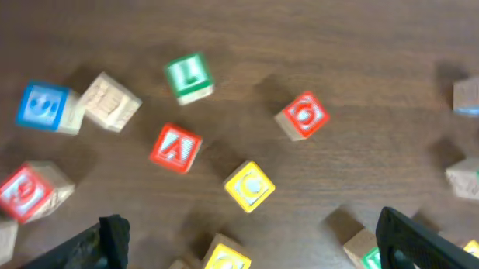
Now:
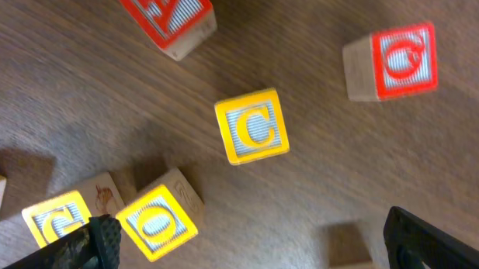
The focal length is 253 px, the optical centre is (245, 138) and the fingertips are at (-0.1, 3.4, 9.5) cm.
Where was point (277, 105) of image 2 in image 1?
[257, 169]
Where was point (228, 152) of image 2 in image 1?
[244, 206]
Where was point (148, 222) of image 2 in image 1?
out of view
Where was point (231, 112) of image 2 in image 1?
[235, 184]
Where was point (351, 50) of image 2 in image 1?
[278, 117]
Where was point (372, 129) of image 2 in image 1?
[316, 150]
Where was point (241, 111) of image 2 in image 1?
[241, 181]
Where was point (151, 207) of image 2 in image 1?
[218, 261]
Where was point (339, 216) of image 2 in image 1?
[328, 210]
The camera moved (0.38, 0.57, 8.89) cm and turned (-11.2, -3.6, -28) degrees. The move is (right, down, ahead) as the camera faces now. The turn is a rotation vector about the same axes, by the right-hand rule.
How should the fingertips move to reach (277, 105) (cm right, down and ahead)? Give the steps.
Match in image 1: (257, 169)
Lens distortion: small
Corrected for the turn = (257, 169) rotated by (11.2, 3.6, 28) degrees = (268, 127)
Disparity in y = 127 − 105 = 22 px
Pixels from centre = 127 − 138 = -11 px
Depth = (focal length × move down − pixels from centre × move ahead) ÷ disparity = (253 × 0.57 − (-11) × 8.89) ÷ 22 = (144.21 − (-97.79)) ÷ 22 = 242 ÷ 22 = 11.0 cm
Right of the camera = (x − centre x) × depth ÷ focal length = (277 − 245) × 11.0 ÷ 253 = 1.4 cm
Down from the camera = (y − centre y) × depth ÷ focal length = (105 − 138) × 11.0 ÷ 253 = -1.4 cm
From the fingertips = (right, down, depth) − fingertips = (1.4, -1.4, 11.0) − (-0.1, 3.4, 9.5) = (1.5, -4.8, 1.5) cm
Between the fingers? no
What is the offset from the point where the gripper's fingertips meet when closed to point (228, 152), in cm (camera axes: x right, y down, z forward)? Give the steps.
Match in image 1: (244, 206)
Lens distortion: small
Corrected for the turn = (244, 206) rotated by (11.2, 3.6, 28) degrees = (240, 152)
Disparity in x = 240 − 228 = 12 px
Pixels from centre = 240 − 245 = -5 px
Depth = (focal length × move right − pixels from centre × move ahead) ÷ disparity = (253 × 0.38 − (-5) × 8.89) ÷ 12 = (96.14 − (-44.45)) ÷ 12 = 140.59 ÷ 12 = 11.7 cm
Right of the camera = (x − centre x) × depth ÷ focal length = (228 − 245) × 11.7 ÷ 253 = -0.8 cm
Down from the camera = (y − centre y) × depth ÷ focal length = (152 − 138) × 11.7 ÷ 253 = 0.6 cm
From the fingertips = (right, down, depth) − fingertips = (-0.8, 0.6, 11.7) − (-0.1, 3.4, 9.5) = (-0.7, -2.8, 2.2) cm
Between the fingers? no
